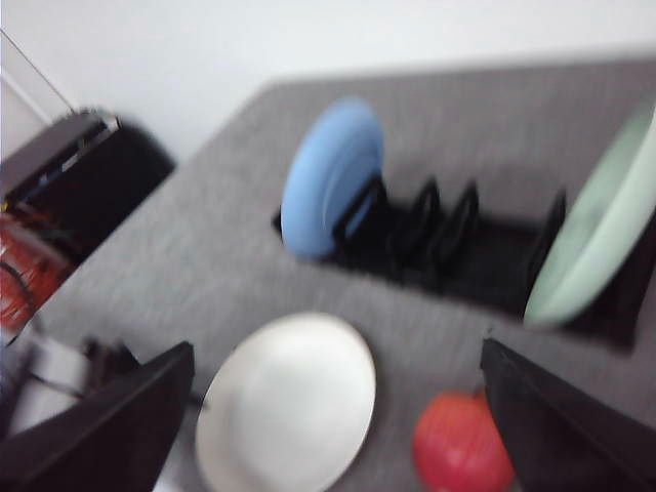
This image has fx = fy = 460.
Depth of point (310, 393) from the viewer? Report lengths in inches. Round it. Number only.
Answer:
19
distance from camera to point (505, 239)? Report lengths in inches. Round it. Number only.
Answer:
20
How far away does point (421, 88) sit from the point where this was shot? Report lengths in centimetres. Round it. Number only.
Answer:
81
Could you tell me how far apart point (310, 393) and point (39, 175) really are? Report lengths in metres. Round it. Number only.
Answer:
1.44
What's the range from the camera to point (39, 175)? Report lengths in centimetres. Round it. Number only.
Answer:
151
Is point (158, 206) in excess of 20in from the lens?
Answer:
yes
